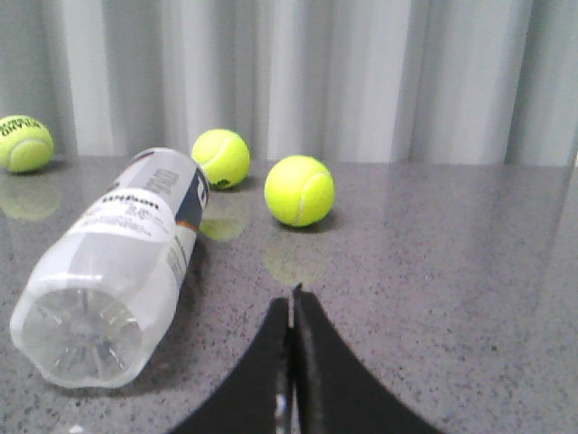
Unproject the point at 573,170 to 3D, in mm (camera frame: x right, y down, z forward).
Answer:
(427, -54, 667)

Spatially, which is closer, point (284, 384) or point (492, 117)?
point (284, 384)

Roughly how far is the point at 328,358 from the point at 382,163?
0.601 m

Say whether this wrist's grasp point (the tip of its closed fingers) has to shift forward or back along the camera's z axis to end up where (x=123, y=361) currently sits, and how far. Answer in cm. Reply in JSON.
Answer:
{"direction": "forward", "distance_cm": 10.6}

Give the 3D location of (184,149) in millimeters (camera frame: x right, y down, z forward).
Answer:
(-151, -84, 662)

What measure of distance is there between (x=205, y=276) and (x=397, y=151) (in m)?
0.421

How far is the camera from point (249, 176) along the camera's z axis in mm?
568

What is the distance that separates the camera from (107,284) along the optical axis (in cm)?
20.8

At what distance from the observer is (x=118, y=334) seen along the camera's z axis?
0.216 m

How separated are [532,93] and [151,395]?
649 millimetres

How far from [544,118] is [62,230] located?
0.648m

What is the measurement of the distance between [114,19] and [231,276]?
414 millimetres

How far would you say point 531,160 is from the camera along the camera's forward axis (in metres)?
0.680

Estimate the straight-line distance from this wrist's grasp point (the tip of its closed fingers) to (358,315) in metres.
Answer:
0.191

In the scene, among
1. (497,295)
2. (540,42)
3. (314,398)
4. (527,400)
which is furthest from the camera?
(540,42)

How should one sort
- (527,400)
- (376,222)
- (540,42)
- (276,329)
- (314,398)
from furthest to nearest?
(540,42), (376,222), (527,400), (276,329), (314,398)

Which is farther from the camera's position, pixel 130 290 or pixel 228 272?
pixel 228 272

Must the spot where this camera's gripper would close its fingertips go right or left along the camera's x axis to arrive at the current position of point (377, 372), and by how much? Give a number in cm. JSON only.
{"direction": "right", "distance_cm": 4.7}

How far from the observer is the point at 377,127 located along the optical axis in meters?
0.645

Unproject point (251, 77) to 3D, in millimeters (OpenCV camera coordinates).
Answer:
(-49, -182, 629)

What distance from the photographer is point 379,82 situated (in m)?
0.621

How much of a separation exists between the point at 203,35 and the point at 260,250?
0.344 meters

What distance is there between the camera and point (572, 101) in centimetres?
64.0

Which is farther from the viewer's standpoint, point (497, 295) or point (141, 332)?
point (497, 295)

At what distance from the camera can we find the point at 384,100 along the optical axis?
24.75 inches

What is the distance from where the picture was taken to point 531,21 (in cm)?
61.5

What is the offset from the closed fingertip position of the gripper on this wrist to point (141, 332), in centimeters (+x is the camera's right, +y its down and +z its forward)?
(-7.2, 2.8, 9.6)
